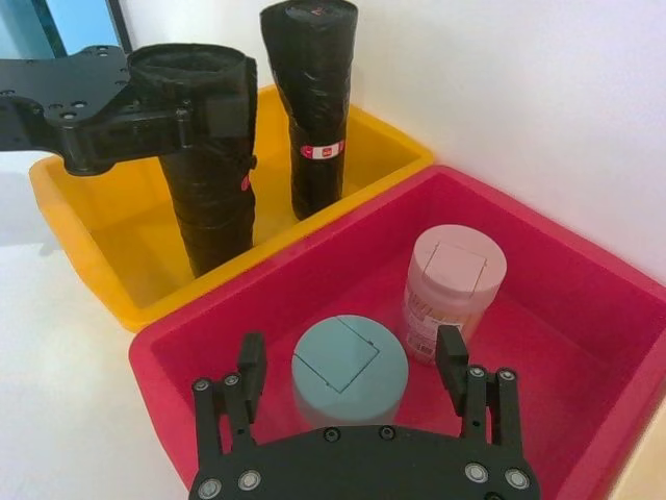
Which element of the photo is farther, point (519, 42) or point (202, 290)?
point (519, 42)

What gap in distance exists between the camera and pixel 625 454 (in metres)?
0.157

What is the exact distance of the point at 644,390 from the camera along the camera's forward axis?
0.591ft

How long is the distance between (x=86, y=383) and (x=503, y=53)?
32.8cm

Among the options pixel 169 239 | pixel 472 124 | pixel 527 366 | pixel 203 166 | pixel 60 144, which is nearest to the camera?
pixel 60 144

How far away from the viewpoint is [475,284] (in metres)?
0.204

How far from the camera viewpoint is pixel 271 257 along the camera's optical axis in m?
0.230

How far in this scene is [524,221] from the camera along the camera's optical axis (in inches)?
10.25

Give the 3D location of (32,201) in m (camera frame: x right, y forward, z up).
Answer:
(-0.267, 0.365, 0.044)

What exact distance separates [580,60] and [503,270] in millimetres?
120

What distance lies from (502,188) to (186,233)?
0.216 meters

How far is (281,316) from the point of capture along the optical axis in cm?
25.4

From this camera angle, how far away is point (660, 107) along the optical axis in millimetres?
201

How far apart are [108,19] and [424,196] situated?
0.700m

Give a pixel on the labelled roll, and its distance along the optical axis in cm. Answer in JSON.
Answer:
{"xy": [313, 83], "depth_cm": 24.6}

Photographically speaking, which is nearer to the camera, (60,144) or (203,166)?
(60,144)

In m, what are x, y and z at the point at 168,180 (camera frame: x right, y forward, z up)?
(-0.090, 0.226, 0.038)

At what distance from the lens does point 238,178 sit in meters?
0.229
